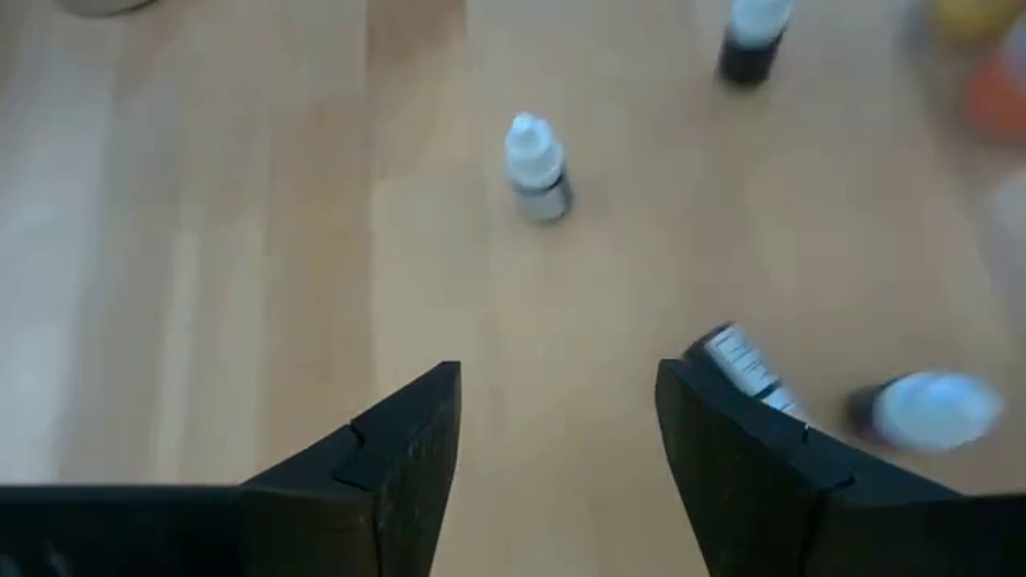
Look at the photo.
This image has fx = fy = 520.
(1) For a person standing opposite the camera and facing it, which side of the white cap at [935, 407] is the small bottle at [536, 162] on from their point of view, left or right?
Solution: right
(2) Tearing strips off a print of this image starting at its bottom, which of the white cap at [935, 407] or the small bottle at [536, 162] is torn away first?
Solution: the white cap
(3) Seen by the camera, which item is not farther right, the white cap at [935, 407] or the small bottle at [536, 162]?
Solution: the small bottle
